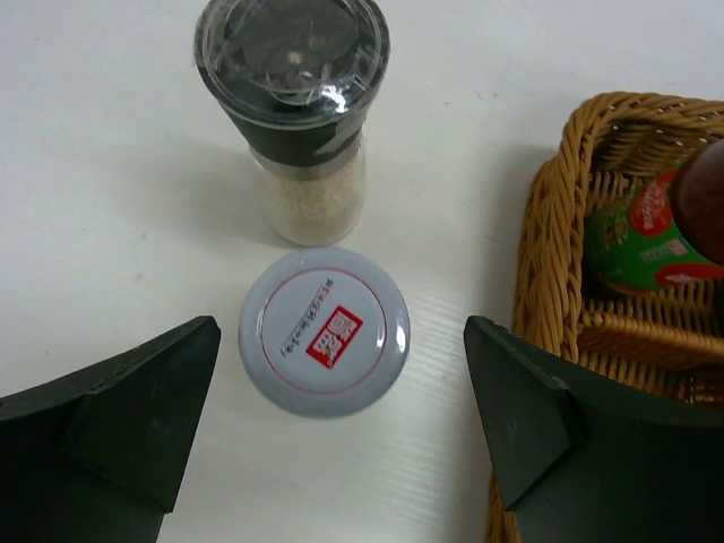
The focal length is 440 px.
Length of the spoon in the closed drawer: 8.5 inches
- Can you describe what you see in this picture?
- Your two dark gripper fingers are on either side of a container with a pale round lid on a white surface, with a black-topped grinder behind it and a brown woven basket holding a green and red bottle on the right.
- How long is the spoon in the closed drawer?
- 8.5 inches
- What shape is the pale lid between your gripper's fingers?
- Round, like a disc.
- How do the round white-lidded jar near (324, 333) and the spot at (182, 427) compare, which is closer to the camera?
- the spot at (182, 427)
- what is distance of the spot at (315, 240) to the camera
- 248 mm
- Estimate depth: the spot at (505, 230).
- 268 mm
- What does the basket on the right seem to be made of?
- It seems to be made of woven wicker or a similar material.
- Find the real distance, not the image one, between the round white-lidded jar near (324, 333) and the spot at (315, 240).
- 103 mm
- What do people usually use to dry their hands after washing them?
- A towel.
